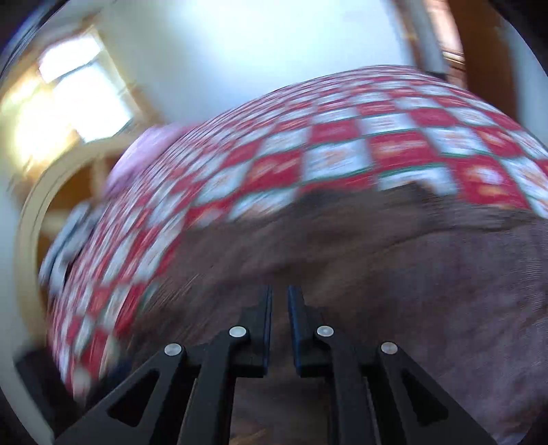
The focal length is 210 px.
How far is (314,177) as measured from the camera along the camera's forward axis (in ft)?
0.851

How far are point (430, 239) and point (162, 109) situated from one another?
8.486 feet

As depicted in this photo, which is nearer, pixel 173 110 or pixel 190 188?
pixel 190 188

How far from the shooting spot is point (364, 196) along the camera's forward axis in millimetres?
202

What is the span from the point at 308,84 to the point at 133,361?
1126mm

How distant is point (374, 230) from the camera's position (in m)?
0.168

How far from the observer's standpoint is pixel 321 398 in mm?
98

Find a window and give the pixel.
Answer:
(78, 99)

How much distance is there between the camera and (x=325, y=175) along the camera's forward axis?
0.832ft

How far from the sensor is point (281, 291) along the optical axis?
0.545 ft

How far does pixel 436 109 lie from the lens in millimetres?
256

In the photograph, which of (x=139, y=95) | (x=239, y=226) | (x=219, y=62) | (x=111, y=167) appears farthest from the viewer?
(x=219, y=62)

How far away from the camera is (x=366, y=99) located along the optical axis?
392mm

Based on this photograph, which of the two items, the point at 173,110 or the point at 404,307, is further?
the point at 173,110

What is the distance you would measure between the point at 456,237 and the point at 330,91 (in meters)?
0.637

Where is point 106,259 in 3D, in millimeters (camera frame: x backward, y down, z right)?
(-431, 65, -462)

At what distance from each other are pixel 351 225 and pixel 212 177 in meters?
0.307

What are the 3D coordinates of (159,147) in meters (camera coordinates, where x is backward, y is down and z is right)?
(-1.103, -0.560, -0.747)
